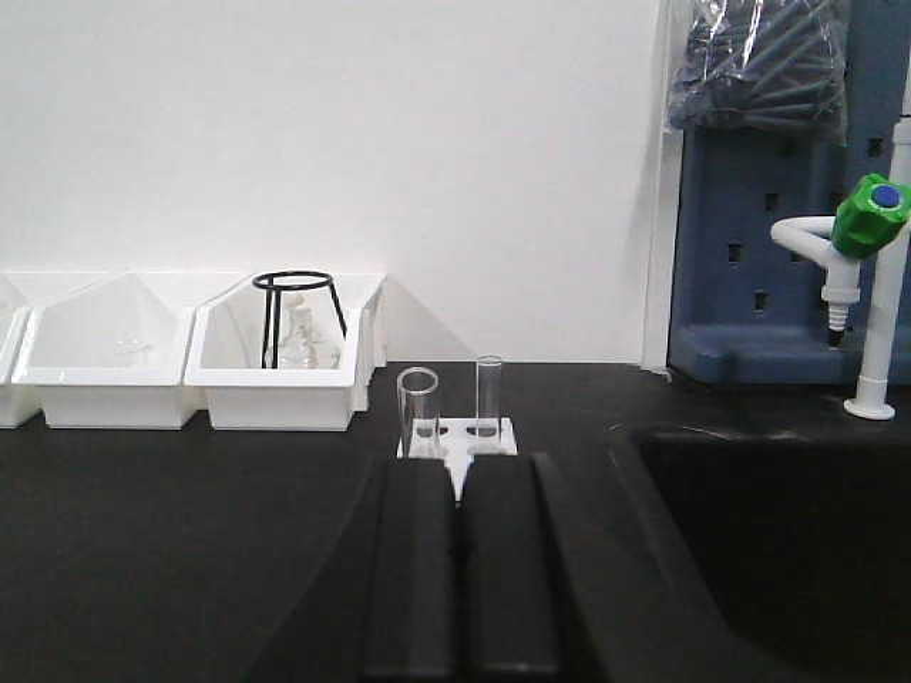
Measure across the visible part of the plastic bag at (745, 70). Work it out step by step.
True size ≈ 15.5 cm
Edge pixels: (680, 70), (843, 72)
Size in the image = √((843 − 680)² + (72 − 70)²) = 163 px
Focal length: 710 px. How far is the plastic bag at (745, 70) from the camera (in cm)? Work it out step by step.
Distance = focal length × true size / size in the image = 710 × 15.5 / 163 = 67.5 cm
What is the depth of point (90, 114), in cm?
80.9
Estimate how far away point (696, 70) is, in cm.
69.5
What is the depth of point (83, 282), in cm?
84.6
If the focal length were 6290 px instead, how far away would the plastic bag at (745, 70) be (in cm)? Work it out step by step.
Distance = focal length × true size / size in the image = 6290 × 15.5 / 163 = 598.1 cm
